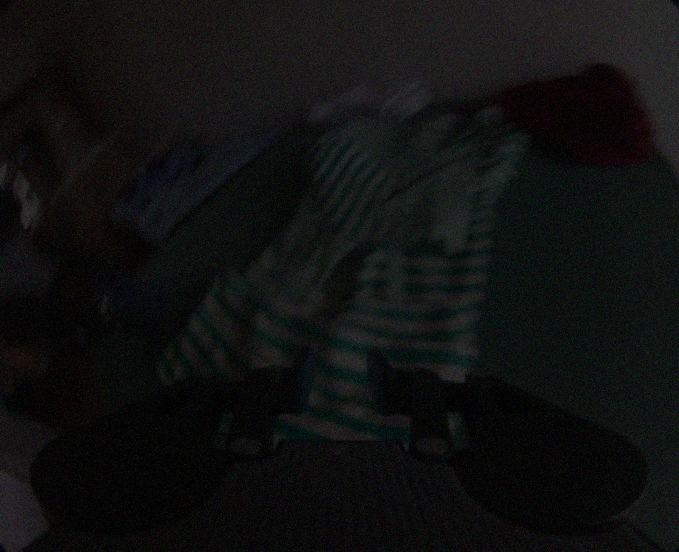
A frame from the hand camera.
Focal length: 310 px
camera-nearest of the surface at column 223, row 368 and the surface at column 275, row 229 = the surface at column 223, row 368
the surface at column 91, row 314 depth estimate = 0.176 m
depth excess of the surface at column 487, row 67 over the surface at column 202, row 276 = 0.106 m
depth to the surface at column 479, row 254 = 0.267 m
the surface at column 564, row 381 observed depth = 0.169 m
